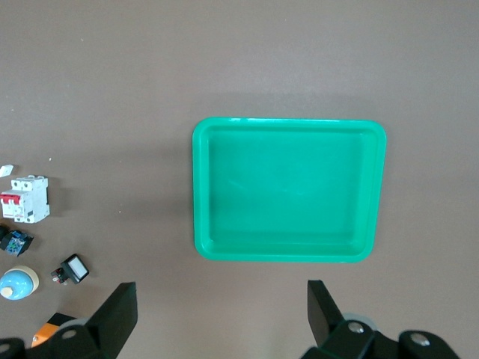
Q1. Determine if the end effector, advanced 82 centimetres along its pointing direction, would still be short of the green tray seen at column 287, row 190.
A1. no

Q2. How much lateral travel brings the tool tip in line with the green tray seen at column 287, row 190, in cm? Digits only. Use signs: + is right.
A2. 9.9

